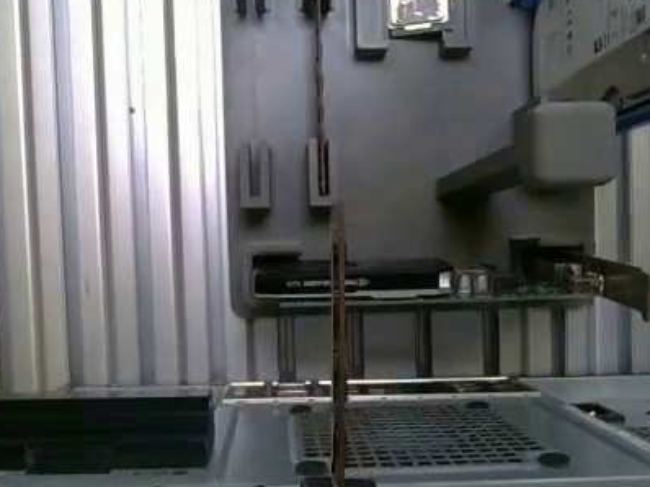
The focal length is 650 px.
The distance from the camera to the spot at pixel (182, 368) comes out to 35 centimetres.
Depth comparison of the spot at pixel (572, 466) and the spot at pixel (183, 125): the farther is the spot at pixel (183, 125).
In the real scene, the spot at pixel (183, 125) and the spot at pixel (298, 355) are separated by 14 centimetres, point to point.
